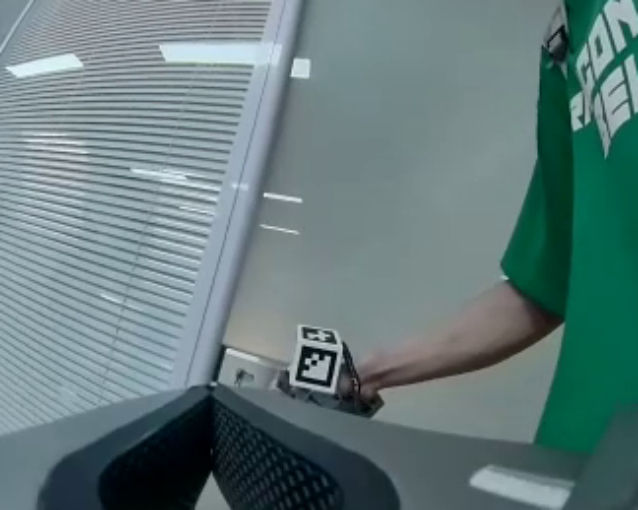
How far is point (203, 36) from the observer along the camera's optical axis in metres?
0.578

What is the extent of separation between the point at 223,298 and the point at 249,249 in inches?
4.12

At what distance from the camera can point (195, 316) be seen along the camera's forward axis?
1.613 ft

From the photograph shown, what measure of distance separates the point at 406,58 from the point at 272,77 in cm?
30.1

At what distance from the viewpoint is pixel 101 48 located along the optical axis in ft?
1.849

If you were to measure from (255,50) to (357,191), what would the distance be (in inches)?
15.33

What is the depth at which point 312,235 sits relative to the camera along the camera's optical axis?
0.550 m

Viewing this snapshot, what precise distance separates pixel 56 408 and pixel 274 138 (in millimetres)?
760

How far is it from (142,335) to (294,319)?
0.288 metres

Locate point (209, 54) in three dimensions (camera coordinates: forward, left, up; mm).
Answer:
(572, 221, 469)

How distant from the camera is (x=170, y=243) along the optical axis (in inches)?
20.05

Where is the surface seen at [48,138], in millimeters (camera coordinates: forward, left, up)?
(519, 672, 312)

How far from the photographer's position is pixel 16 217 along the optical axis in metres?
0.484

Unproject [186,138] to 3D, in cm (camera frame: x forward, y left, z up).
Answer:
(54.0, 26.0, 24.3)

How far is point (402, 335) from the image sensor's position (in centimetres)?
52.9

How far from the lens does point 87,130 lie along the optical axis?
52.8 centimetres

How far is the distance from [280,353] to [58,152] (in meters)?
0.710

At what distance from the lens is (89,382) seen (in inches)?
17.96
